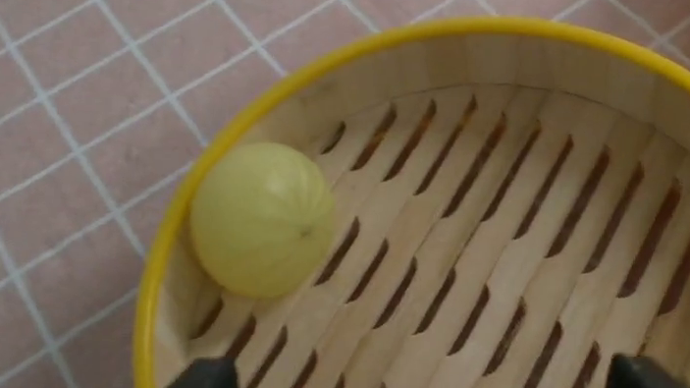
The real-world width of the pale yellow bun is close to 54 mm.
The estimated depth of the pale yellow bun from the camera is 298 mm.
